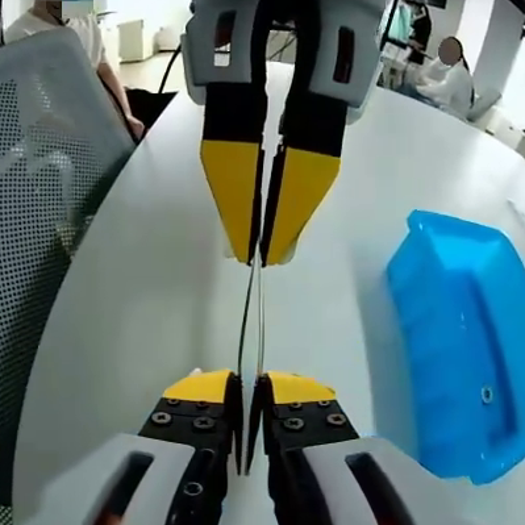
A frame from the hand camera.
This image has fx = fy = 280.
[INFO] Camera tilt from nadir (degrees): 38
